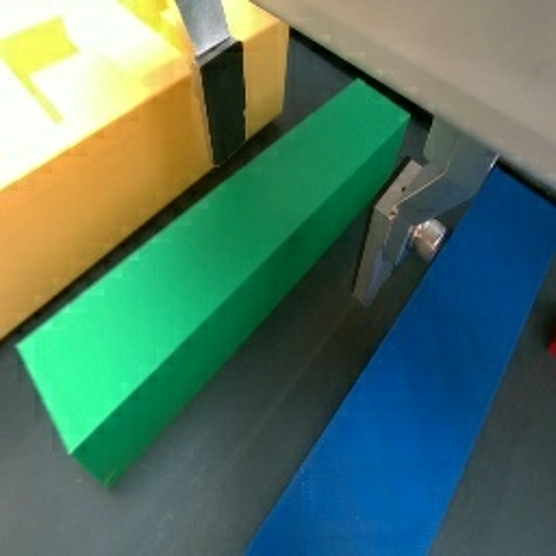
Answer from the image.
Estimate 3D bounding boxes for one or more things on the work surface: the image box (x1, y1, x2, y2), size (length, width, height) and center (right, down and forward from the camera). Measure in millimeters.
- green rectangular block: [17, 80, 408, 484], [192, 38, 36], [-8, -13, 163] mm

